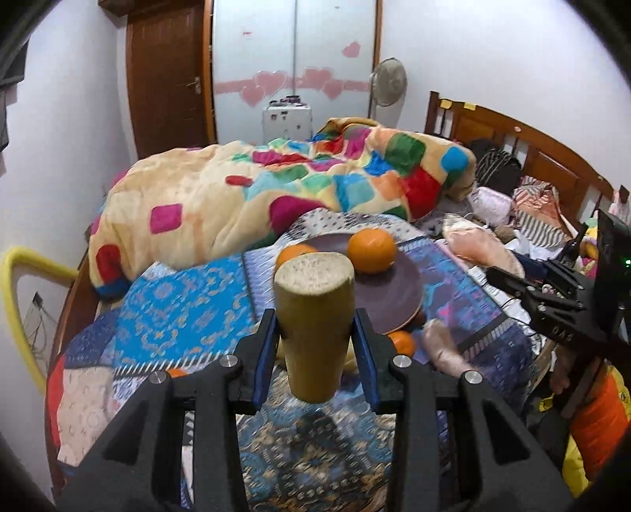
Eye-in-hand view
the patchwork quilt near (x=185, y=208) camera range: 53.0 cm
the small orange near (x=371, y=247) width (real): 6.6 cm
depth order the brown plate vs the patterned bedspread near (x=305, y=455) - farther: the brown plate
